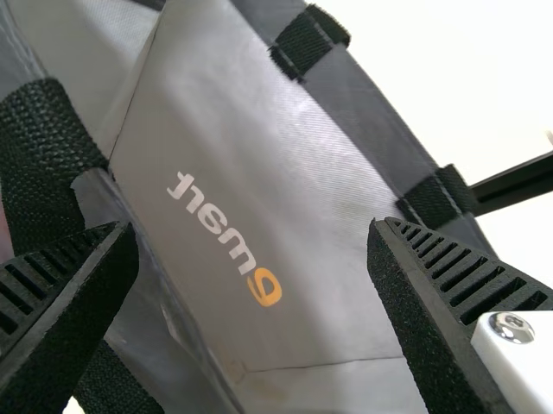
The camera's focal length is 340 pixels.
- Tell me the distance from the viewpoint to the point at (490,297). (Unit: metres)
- I'd estimate 0.074 metres.
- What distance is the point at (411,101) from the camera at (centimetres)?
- It's 46.7 centimetres away.
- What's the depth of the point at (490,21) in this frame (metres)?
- Around 0.363 metres.
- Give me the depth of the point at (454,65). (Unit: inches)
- That's 16.0 inches.
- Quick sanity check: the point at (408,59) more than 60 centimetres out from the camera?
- no
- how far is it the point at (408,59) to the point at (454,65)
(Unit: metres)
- About 0.060 metres.
